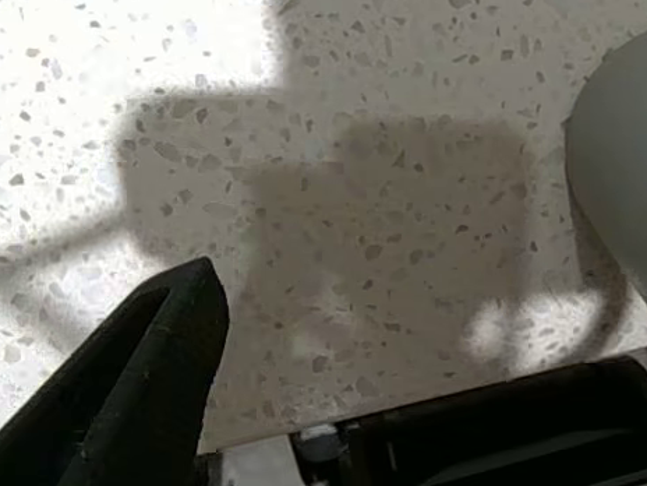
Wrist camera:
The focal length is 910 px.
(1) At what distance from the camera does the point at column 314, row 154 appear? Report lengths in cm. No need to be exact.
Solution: 23
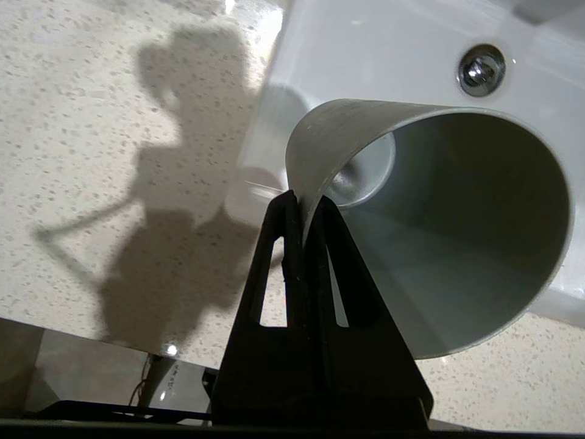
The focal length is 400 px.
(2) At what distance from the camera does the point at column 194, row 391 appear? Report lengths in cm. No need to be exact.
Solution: 101
